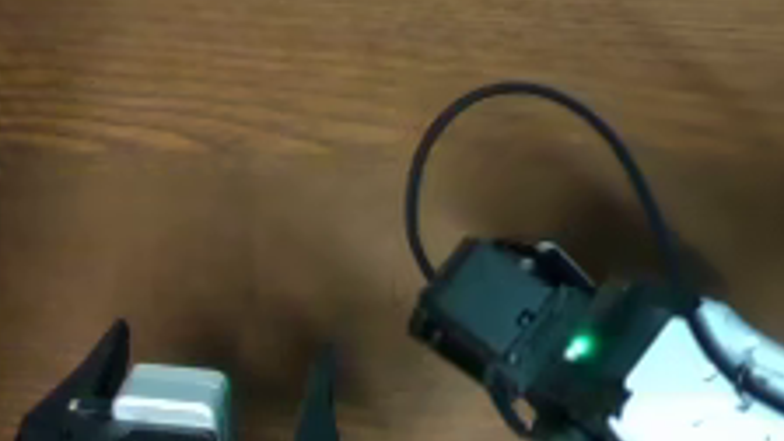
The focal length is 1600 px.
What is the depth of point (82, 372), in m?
0.721
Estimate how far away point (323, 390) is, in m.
0.733
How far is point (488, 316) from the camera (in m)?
0.695
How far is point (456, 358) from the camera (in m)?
0.723
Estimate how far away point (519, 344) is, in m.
0.691
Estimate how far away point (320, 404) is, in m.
0.726
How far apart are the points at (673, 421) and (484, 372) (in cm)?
15.3
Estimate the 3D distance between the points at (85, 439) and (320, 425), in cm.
10.0
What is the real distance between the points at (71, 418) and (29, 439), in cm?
2.0
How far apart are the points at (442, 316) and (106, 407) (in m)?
0.174
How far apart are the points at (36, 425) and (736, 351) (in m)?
0.317
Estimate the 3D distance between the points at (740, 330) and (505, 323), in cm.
13.5
